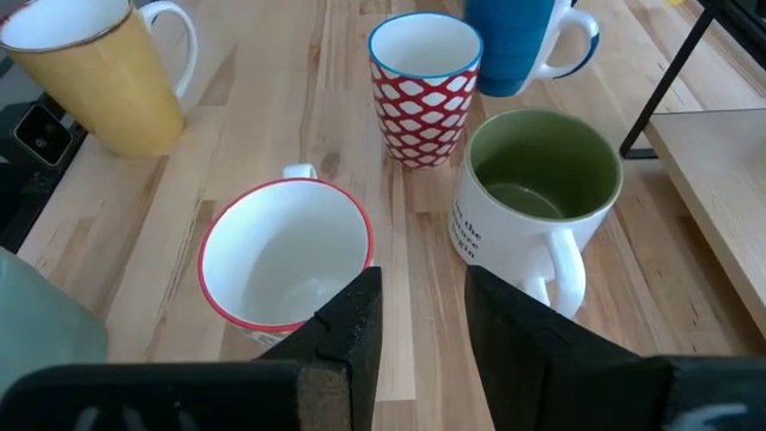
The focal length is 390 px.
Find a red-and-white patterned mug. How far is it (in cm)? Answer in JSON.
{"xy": [426, 89], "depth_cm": 26.7}
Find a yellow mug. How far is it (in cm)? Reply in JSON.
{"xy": [103, 72], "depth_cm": 29.1}
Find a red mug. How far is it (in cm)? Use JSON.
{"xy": [287, 259], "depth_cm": 25.6}
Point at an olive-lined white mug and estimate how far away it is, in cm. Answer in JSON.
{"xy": [540, 190], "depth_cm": 31.5}
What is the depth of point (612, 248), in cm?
30.3
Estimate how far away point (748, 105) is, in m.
0.395
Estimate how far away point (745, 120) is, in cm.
31.5
